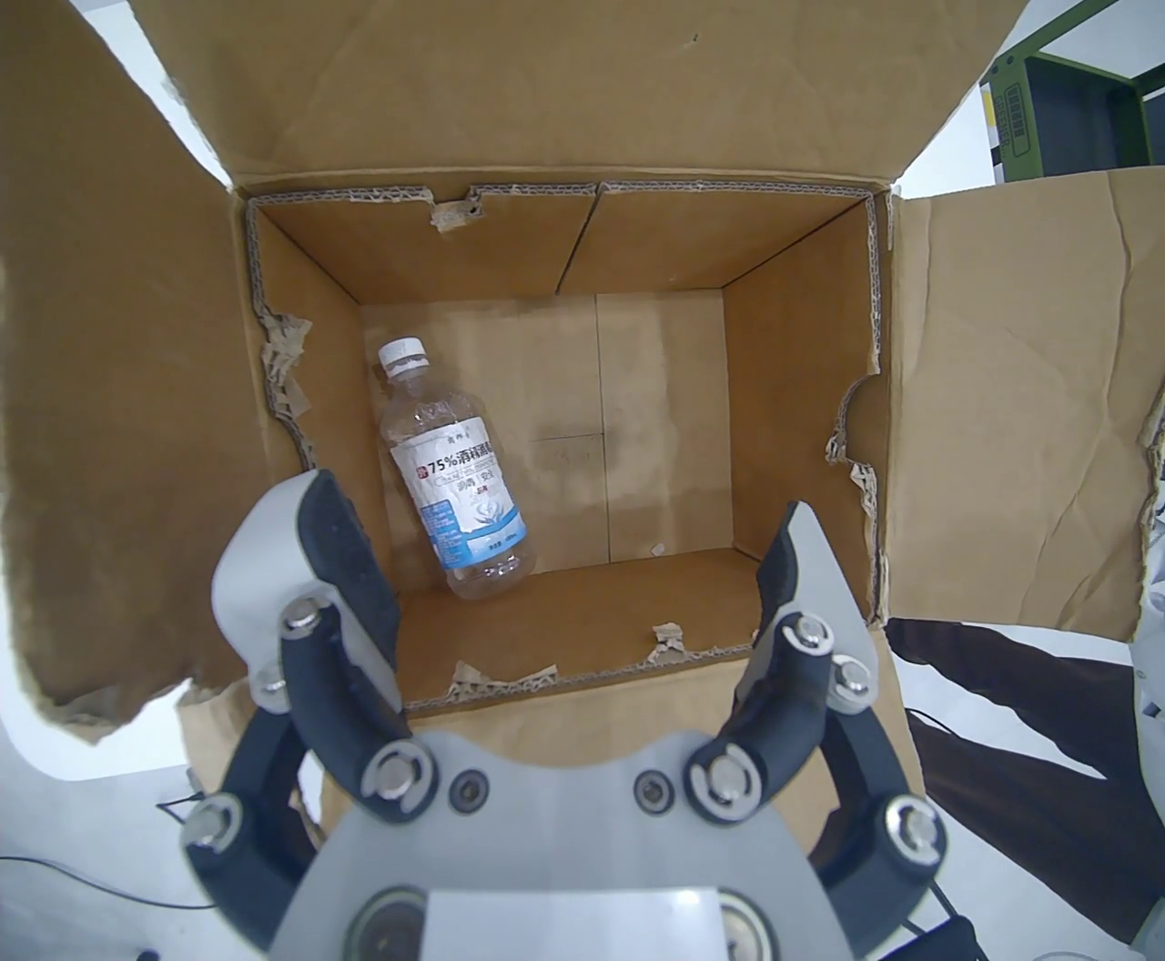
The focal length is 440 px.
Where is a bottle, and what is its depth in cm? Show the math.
Position in the image: (434, 435)
Opposite edges: (395, 340), (507, 588)
Apparent size = √((507 − 395)² + (588 − 340)²) = 272 px
True size ≈ 18.0 cm
Distance = focal length × true size ÷ apparent size = 440 × 18.0 ÷ 272 = 29.1 cm
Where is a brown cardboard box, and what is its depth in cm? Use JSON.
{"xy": [661, 271], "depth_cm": 31.1}
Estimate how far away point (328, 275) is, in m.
0.26
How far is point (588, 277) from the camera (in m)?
0.31
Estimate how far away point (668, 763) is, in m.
0.06
